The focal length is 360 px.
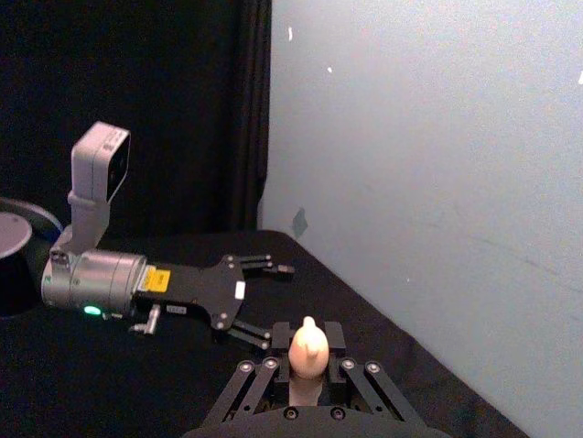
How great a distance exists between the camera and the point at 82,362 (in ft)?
1.328

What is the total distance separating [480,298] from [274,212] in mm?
584

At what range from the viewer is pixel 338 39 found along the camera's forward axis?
0.650 metres

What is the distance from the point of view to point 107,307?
316 mm

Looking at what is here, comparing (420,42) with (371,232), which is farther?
(371,232)

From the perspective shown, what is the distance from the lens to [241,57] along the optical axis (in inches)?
35.02

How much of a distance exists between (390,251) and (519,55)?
30.2 cm

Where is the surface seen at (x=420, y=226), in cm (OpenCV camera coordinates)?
(18.1, 1.1, 50.4)

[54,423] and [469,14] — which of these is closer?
[54,423]

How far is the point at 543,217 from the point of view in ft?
1.189

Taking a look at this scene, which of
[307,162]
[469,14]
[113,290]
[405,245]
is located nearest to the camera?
[113,290]

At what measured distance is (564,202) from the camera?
345mm

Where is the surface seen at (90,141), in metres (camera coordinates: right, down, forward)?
(-0.128, -0.049, 0.228)

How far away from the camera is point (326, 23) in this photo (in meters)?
0.679

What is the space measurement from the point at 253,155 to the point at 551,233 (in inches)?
27.83

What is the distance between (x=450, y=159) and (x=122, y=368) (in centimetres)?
46.5

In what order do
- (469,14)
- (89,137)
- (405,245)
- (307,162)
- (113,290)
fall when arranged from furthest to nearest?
(307,162), (405,245), (469,14), (113,290), (89,137)

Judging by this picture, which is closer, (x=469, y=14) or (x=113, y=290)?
(x=113, y=290)

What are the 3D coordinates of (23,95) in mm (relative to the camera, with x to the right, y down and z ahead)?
(-546, -251, 725)

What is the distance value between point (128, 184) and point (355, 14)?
0.629 meters

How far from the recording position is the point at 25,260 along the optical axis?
297 mm

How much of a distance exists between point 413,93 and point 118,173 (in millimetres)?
411

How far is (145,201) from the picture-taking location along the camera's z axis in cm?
90.5
